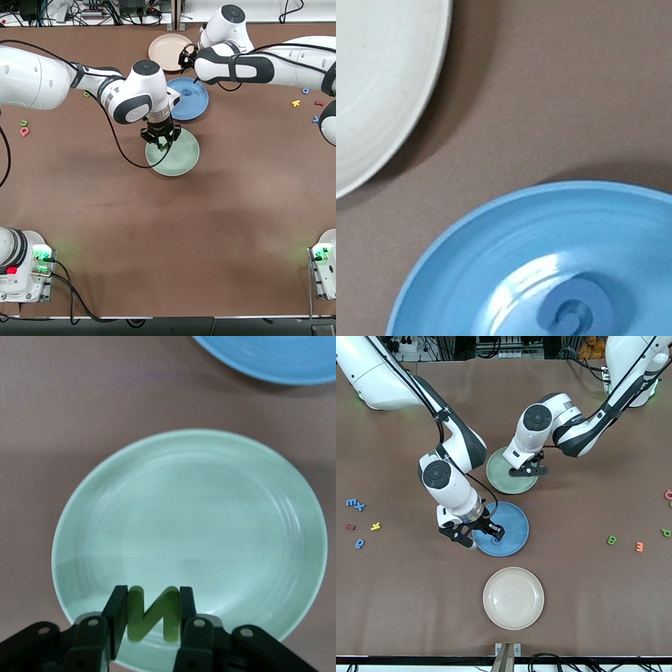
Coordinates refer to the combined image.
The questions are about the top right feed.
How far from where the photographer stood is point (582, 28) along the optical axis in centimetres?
23.8

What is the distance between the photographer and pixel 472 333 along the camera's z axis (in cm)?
26.9

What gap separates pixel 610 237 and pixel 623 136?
4.2 centimetres

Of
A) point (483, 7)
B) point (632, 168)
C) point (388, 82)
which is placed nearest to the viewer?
point (632, 168)

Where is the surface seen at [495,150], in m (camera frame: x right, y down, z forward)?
(-0.004, -0.008, 0.259)

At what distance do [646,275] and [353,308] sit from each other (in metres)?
0.155

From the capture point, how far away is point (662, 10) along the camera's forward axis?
225 millimetres

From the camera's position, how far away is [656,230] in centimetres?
22.7

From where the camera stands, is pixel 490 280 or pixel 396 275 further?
pixel 396 275

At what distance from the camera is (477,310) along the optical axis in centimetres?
26.6

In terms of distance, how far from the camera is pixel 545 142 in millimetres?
249

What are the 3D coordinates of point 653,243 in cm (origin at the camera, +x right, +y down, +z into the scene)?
(6.1, 3.1, 23.1)

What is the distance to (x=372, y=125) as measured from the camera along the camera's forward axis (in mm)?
279

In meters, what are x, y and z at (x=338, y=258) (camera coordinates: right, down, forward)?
(-0.086, 0.047, 0.300)

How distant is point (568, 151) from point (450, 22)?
80mm

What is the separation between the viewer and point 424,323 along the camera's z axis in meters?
0.267

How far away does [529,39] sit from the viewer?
248 mm

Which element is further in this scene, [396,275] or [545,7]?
[396,275]

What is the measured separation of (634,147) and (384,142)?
111 millimetres

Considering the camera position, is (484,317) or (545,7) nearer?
(545,7)

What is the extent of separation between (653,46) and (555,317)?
0.397 feet

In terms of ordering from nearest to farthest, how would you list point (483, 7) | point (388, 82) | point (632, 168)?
1. point (632, 168)
2. point (483, 7)
3. point (388, 82)
